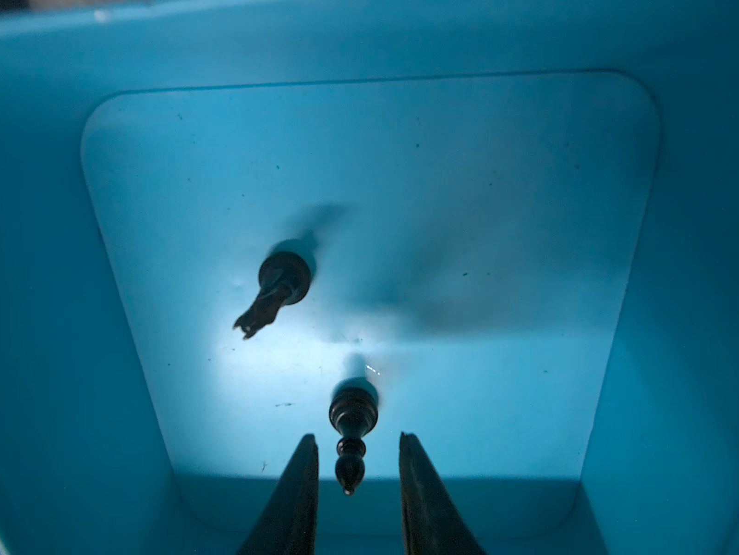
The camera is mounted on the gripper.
Guess how far the blue tray near (693,288) is from the lens.
A) 3.1cm B) 1.9cm C) 9.0cm D) 5.3cm
C
So which is further, the surface at (0,111) or the upright black bishop near (350,461)?
A) the upright black bishop near (350,461) B) the surface at (0,111)
A
The surface at (139,86) closer than 7cm to the lens?
A) No B) Yes
A
Is the surface at (376,248) at less than 27cm from the camera?
A) No B) Yes
B
